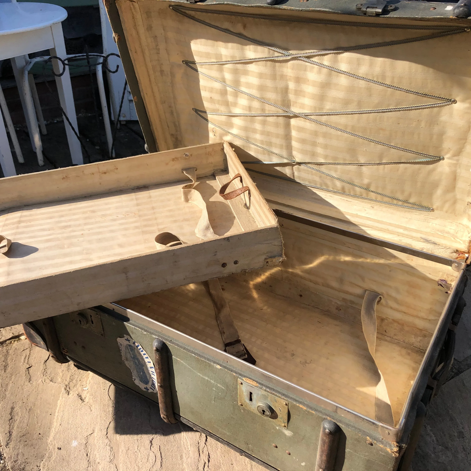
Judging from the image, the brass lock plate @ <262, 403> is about 0.3 feet long.
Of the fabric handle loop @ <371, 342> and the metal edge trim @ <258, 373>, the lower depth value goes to the metal edge trim.
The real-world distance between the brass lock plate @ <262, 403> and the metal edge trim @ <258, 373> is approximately 0.2 feet.
